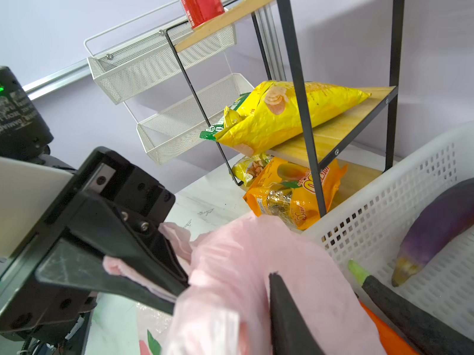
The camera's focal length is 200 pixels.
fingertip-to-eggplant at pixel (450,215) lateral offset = right: 28cm
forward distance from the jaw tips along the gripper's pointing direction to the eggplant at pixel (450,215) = 15cm
